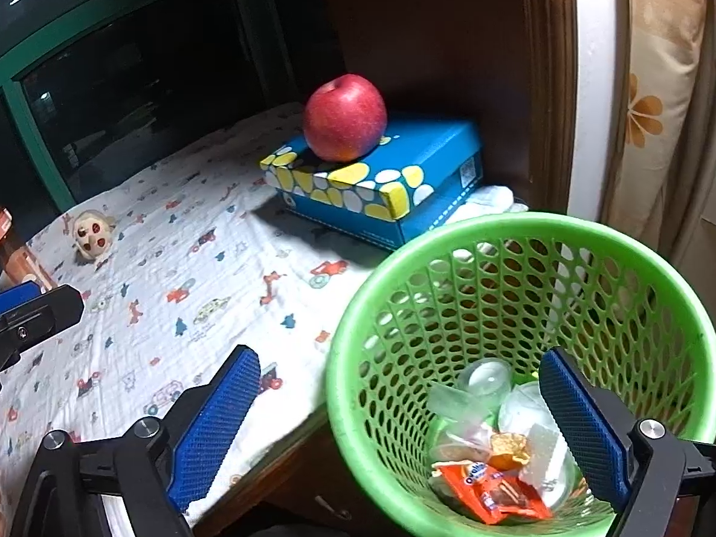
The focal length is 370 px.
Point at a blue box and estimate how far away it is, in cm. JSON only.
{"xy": [401, 190], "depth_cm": 32.3}
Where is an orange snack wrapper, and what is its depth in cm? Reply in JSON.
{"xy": [492, 493], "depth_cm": 27.6}
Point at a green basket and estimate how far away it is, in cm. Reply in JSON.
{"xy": [509, 286], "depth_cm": 34.6}
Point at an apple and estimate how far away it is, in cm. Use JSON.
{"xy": [344, 120], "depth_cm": 33.4}
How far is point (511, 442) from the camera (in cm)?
33.7
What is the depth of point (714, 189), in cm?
39.7
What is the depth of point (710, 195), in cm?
40.7
